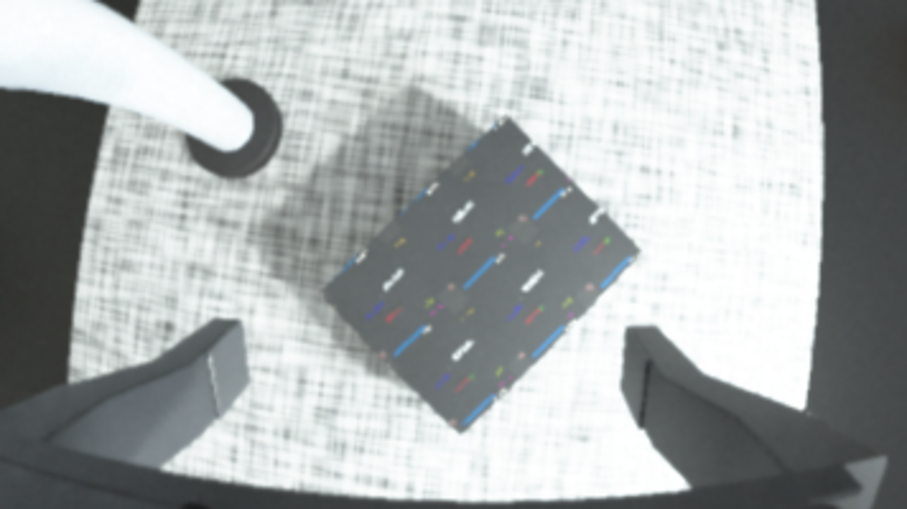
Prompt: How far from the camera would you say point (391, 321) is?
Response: around 39.7 centimetres

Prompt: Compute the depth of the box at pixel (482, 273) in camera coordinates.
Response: around 40.6 centimetres

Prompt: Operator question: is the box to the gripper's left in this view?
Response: no

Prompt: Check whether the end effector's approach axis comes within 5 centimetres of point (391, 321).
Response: no

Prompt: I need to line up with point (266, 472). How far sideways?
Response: left 18.0 centimetres

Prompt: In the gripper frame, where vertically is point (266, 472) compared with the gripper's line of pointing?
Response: down 26.3 centimetres

